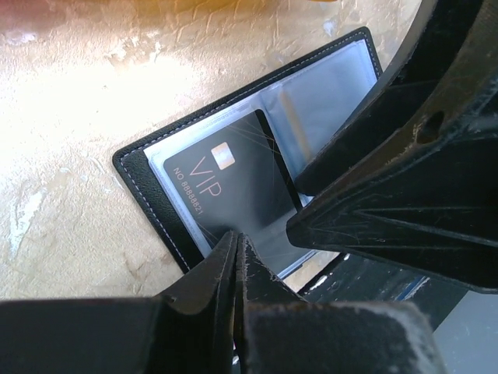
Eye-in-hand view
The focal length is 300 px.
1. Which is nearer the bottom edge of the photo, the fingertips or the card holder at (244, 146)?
the fingertips
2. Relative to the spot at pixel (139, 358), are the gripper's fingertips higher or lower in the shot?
higher
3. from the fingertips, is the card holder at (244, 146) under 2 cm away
no
